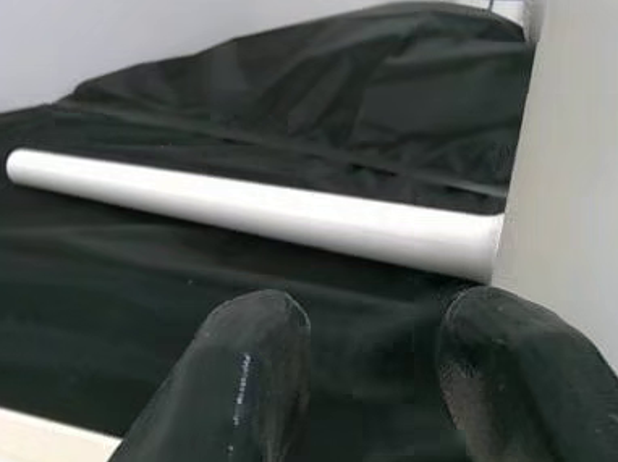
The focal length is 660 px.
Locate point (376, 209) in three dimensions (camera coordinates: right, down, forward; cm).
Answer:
(3.8, -1.3, 37.7)

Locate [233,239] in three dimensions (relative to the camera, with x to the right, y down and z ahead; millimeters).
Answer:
(-52, 6, 442)

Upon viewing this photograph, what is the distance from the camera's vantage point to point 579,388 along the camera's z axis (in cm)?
6.6

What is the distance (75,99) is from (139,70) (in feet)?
0.231

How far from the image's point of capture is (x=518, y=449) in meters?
0.066

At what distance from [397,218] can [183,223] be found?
16.6 centimetres

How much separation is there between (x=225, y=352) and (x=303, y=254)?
351mm

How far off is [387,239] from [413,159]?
0.559 feet

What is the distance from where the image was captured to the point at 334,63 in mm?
584

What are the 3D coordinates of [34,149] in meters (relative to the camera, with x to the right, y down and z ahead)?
(-0.232, -0.069, 0.552)

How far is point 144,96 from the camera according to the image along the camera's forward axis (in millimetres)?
640

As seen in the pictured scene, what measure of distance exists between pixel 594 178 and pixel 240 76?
1.721 ft

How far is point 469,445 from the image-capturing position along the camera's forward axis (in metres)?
0.082

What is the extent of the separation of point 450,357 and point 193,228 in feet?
1.248

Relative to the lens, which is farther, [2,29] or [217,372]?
[2,29]

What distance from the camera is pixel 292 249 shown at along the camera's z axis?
1.405 feet

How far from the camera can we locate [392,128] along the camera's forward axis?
546 mm

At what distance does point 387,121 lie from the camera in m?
0.551

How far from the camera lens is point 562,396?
65 millimetres
